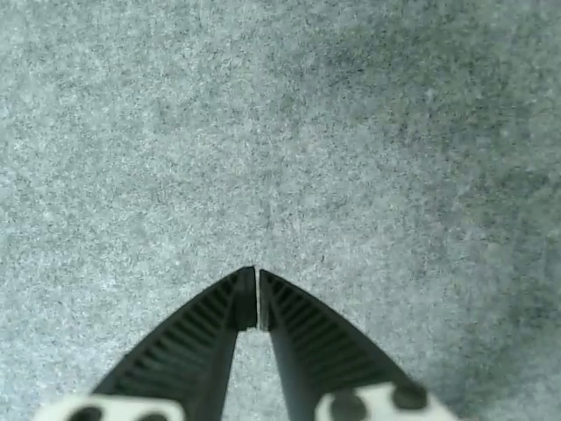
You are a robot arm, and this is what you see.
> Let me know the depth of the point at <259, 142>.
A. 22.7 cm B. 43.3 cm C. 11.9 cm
A
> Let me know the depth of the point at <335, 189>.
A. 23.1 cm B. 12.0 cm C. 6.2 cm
A
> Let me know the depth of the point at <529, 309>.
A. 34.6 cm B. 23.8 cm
B
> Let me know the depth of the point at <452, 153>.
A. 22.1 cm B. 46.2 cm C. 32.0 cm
A
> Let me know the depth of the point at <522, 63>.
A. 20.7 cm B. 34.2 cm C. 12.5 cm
A
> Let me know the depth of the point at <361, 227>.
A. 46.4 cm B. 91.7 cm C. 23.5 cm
C
